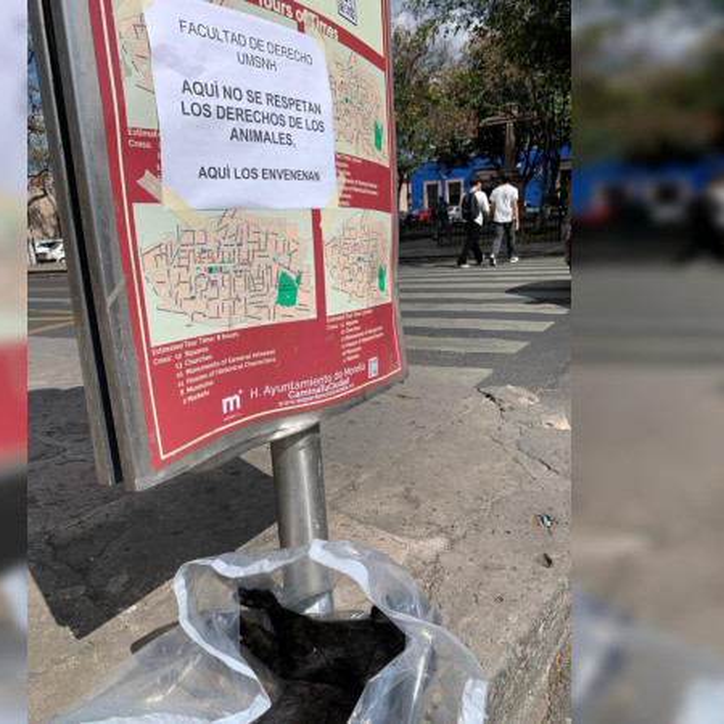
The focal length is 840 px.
width of the metal support pole (meters)	0.10
